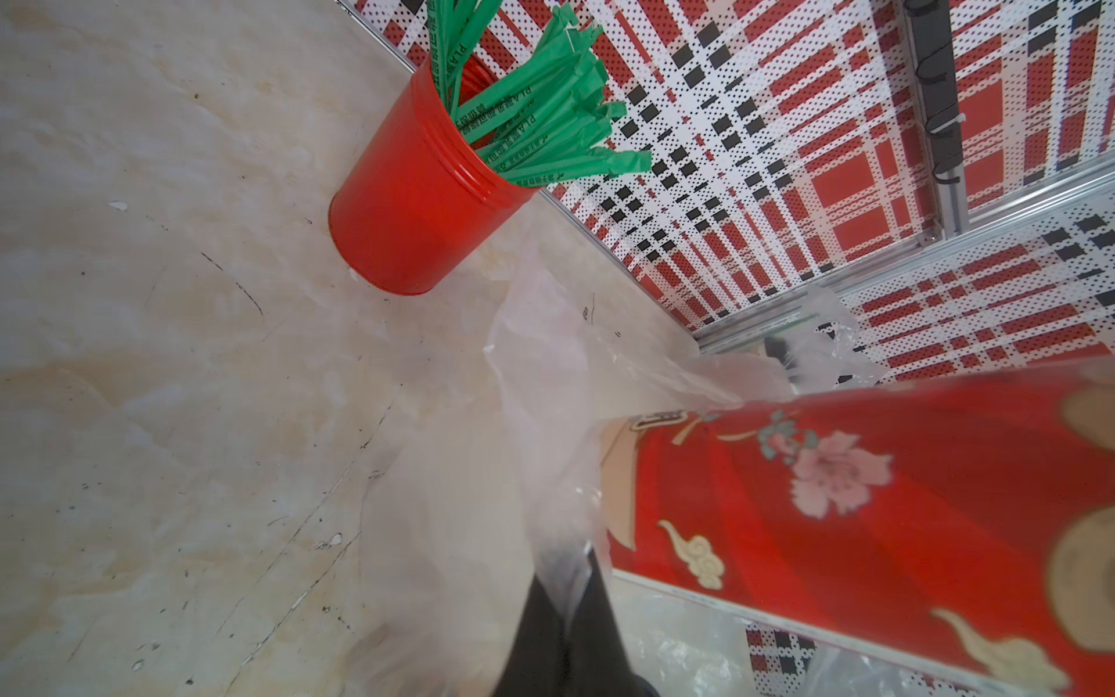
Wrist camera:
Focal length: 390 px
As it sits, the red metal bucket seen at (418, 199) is 145 millimeters tall.
